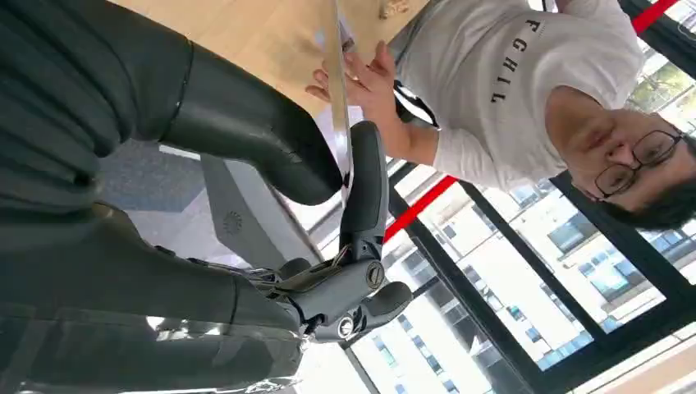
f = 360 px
> The surface at (521, 144) is how far from the camera? (in m)
The surface at (521, 144) lies at roughly 0.80 m from the camera.
> Between the surface at (584, 370) and the surface at (487, 274), which is further from where the shot was taken?
For the surface at (487, 274) versus the surface at (584, 370), the deeper object is the surface at (487, 274).
> What's the distance from my viewpoint to the surface at (424, 286)? (in m)
The depth of the surface at (424, 286) is 3.63 m.
> How far is the surface at (492, 222) from where the picture was taken? (in m)
The surface at (492, 222) sits 3.29 m from the camera.
> Give the depth of the surface at (409, 324) relative to the camera. (in m)
Seen from the camera, the surface at (409, 324) lies at a depth of 3.70 m.
> How far is the surface at (424, 286) from the surface at (409, 324)? (in m)
The distance separating the surface at (424, 286) and the surface at (409, 324) is roughly 0.45 m.
> How far back from the lens is the surface at (542, 240)? (in m)
The surface at (542, 240) is at a depth of 3.18 m.
